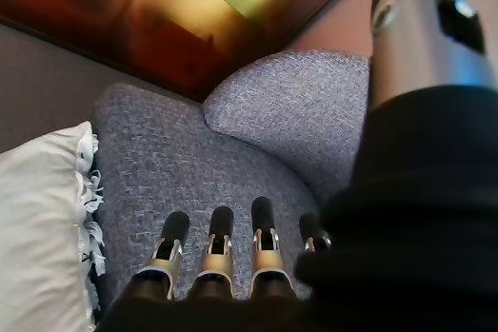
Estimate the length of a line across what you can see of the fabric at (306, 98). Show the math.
Actual size ~ 27.8 cm
Opposite edges: (270, 153), (337, 52)
Size in pixels = sqrt((337 - 270)**2 + (153 - 52)**2) = 121 px
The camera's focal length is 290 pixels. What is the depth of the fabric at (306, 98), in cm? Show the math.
Depth = focal length * actual size / size in pixels = 290 * 27.8 / 121 = 66.6 cm
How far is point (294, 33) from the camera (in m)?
1.144
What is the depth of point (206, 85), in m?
1.273
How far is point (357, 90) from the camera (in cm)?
67.6
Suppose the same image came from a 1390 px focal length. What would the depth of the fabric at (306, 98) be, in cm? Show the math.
Depth = focal length * actual size / size in pixels = 1390 * 27.8 / 121 = 319.4 cm
